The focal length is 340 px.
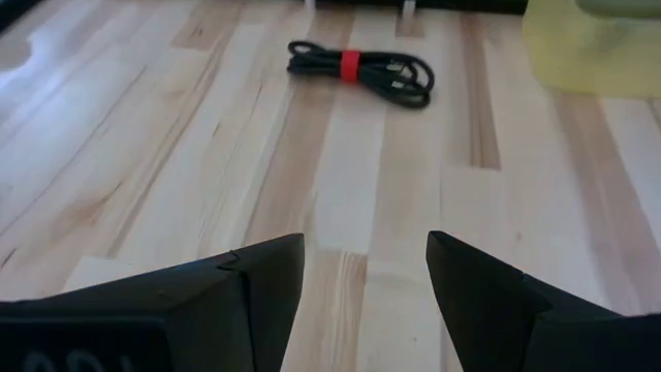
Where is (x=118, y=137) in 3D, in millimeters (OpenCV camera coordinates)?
(-170, -41, 261)

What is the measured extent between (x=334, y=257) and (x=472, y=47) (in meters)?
0.254

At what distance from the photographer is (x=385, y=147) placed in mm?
253

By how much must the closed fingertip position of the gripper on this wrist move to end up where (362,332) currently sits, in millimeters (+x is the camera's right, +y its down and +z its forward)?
(5, 58, 71)

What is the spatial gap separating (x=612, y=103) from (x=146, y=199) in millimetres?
374

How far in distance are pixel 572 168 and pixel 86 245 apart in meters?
0.335

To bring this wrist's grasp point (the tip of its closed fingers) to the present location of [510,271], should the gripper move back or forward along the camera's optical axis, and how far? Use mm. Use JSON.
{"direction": "back", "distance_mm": 35}

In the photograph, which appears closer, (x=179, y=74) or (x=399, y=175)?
(x=399, y=175)

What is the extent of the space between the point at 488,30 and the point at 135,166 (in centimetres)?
34.9

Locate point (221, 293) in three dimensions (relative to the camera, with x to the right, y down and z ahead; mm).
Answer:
(-19, 17, 56)

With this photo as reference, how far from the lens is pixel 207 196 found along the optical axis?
0.755ft

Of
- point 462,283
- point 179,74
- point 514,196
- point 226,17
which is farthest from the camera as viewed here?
point 226,17

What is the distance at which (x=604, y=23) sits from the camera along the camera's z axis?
0.229 meters

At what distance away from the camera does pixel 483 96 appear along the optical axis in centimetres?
28.3

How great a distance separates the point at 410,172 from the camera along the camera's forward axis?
239mm

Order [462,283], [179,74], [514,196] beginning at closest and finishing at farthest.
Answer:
1. [462,283]
2. [514,196]
3. [179,74]

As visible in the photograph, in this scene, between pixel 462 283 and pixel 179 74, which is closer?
pixel 462 283

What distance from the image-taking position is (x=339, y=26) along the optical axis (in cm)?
34.4

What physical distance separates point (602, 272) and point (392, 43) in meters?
0.253

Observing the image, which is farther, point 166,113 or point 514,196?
point 166,113

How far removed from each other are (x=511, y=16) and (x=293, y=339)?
381 millimetres

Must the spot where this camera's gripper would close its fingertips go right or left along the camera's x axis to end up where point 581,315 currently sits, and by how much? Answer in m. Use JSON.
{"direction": "right", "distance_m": 0.031}

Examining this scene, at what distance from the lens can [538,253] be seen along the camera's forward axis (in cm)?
20.4

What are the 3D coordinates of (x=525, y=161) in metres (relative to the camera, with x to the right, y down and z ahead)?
(0.140, -0.021, 0.244)

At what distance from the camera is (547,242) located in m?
0.208

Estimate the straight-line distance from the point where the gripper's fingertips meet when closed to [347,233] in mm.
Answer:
104

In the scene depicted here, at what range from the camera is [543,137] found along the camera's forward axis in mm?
256
